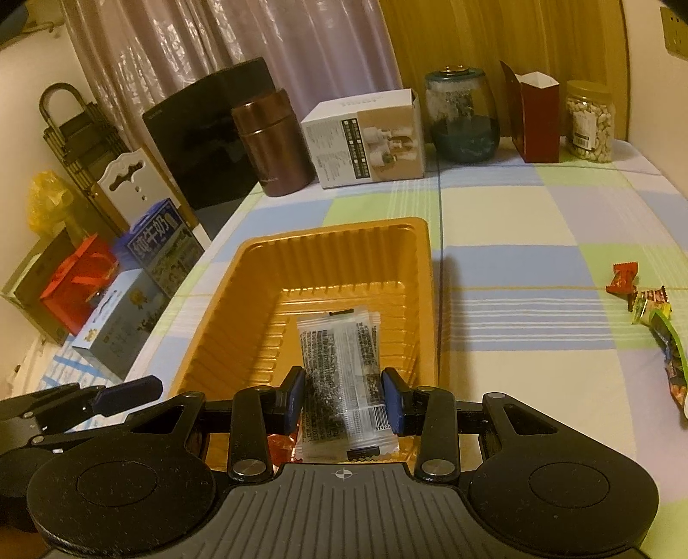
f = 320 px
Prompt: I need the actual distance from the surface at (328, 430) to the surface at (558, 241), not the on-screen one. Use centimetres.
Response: 35.1

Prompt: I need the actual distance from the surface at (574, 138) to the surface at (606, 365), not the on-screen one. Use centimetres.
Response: 44.6

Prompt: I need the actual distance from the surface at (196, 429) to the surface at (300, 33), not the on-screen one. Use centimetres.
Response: 159.4

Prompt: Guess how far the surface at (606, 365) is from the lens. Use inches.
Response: 8.1

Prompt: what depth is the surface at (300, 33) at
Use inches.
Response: 42.6

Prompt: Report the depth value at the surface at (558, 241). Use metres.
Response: 0.321

